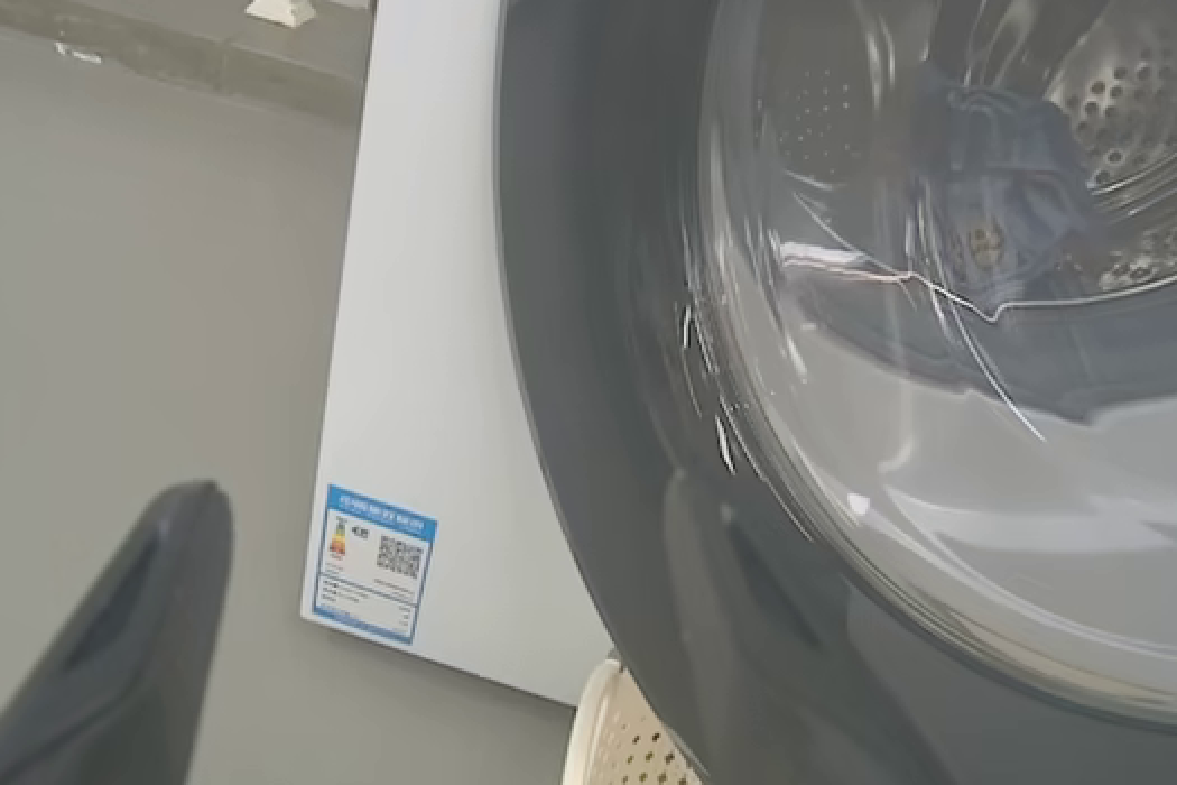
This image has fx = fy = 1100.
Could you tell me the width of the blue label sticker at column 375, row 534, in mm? Maybe 62 mm.
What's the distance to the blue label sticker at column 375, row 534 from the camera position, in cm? About 61 cm from the camera.
